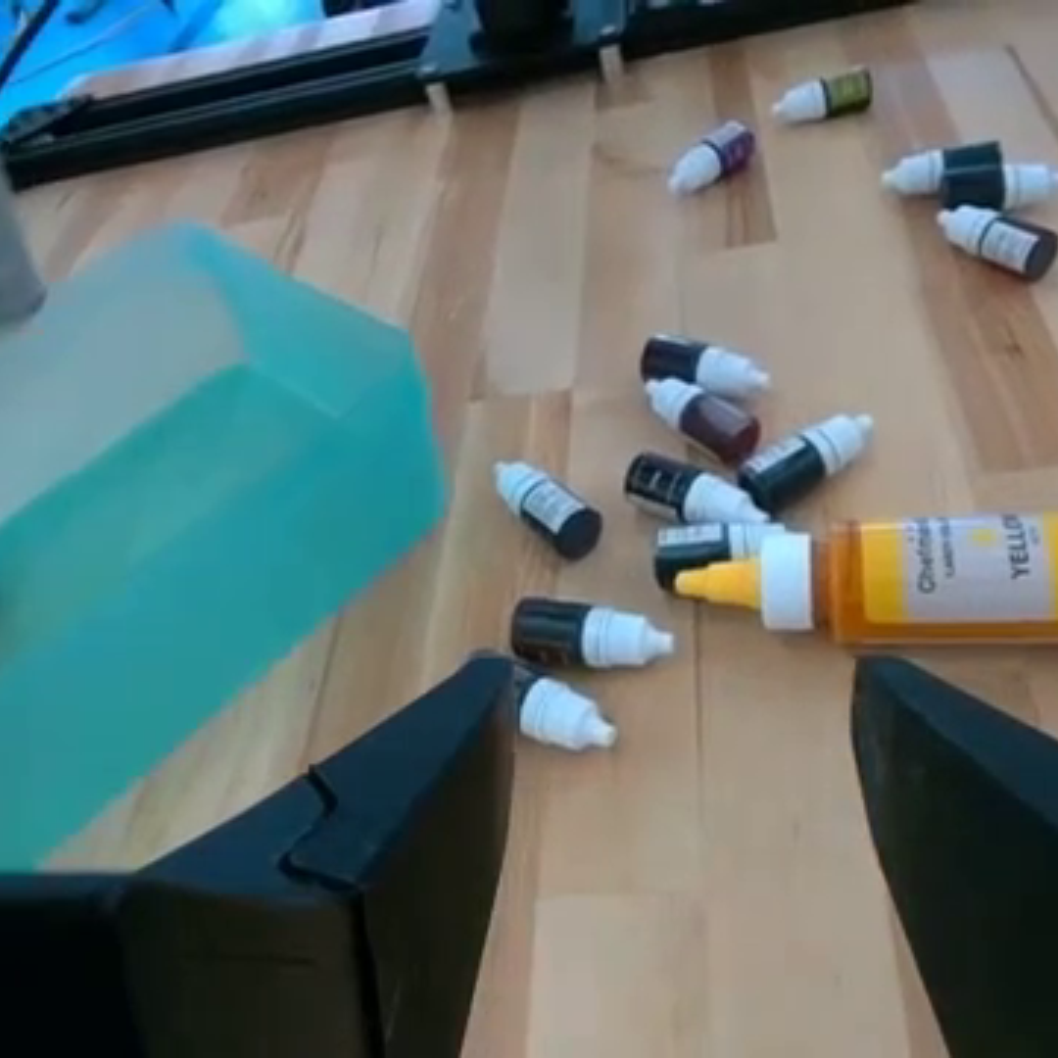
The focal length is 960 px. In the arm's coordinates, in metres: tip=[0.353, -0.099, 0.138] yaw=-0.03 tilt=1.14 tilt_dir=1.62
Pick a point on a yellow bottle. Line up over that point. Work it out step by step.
Yellow bottle: pixel (980, 577)
Going straight down, the gripper lands: below the image
Error right in the image ≈ 0.070 m
Error up in the image ≈ 0.102 m
Image right, in the arm's axes = (cos(yaw), sin(yaw)) = (cos(-0.03), sin(-0.03)) = (1.000, -0.030)
Image up, in the arm's axes = (-sin(yaw), cos(yaw)) = (0.030, 1.000)
Move = error right × image right + error up × image up = 0.070 × (1.000, -0.030) + 0.102 × (0.030, 1.000) = (0.073, 0.100) m
Goal = tip + move = (0.353, -0.099) + (0.073, 0.100) = (0.426, 0.001) m
Length of the move = √(0.073² + 0.100²) = 0.124 m
Lined up already (within 0.02 m)? 0.124 ≥ 0.02, so no
